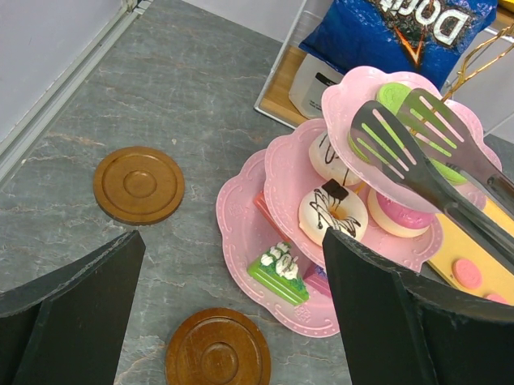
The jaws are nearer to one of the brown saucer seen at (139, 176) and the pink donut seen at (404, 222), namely the pink donut.
